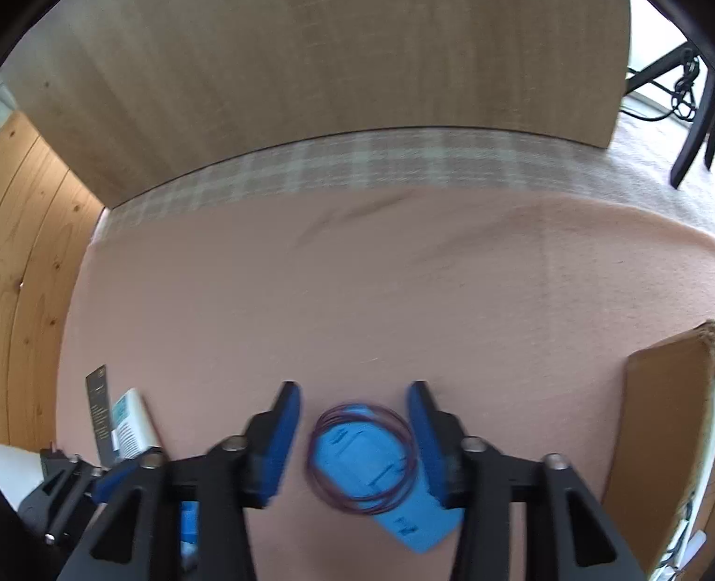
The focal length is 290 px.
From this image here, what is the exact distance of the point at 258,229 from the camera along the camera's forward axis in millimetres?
176

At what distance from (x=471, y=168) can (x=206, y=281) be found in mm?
184

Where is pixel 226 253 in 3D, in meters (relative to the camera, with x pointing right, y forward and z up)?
(-0.087, 0.177, 0.026)

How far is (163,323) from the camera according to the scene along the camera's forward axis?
175 millimetres

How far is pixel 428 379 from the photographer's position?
0.122 m

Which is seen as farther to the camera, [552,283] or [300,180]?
[300,180]

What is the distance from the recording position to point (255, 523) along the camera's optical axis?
114mm

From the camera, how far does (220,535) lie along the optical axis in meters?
0.038

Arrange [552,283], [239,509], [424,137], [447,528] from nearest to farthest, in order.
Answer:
[239,509] < [447,528] < [552,283] < [424,137]

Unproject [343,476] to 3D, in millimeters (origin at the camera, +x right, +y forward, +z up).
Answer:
(-6, 110, -83)

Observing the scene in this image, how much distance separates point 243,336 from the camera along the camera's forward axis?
15.3cm

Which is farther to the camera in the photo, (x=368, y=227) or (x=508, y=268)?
(x=368, y=227)

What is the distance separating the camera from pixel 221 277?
0.172 meters

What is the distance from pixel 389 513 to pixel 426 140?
0.700 ft

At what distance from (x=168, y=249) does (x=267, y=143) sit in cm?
11.8

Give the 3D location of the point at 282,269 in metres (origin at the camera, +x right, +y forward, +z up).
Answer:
(-0.043, 0.161, 0.012)

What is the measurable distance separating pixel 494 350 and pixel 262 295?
126 mm

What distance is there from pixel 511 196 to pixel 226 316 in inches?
7.10

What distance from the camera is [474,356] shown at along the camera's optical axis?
0.393 ft

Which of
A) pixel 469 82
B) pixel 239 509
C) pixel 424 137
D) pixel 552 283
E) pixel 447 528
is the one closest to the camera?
pixel 239 509

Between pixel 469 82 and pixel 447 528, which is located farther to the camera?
pixel 469 82

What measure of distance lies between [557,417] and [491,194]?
0.121 meters

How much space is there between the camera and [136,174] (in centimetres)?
22.9
